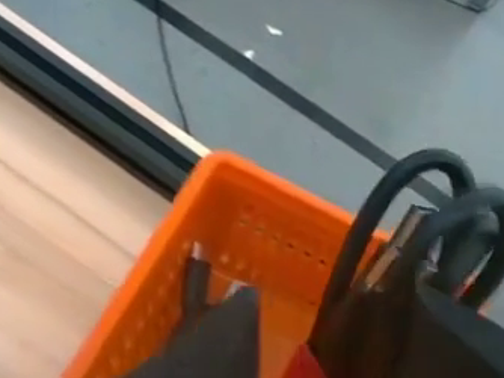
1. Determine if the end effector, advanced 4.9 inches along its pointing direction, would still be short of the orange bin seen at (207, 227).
No.
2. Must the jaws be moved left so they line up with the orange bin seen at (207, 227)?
Yes.
